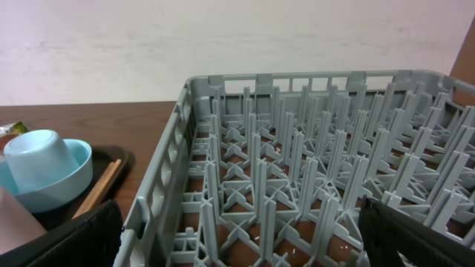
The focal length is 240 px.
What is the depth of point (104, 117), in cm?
54.4
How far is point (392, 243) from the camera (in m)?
0.070
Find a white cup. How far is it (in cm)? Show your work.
Location: (41, 162)
Endpoints: (29, 132), (51, 183)
Size in the image = sqrt((51 - 29)^2 + (183 - 132)^2) = 56 px
Actual size ≈ 7.1 cm
Distance from the camera = focal length * actual size / size in the image = 240 * 7.1 / 56 = 30.4 cm
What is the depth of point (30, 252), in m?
0.060
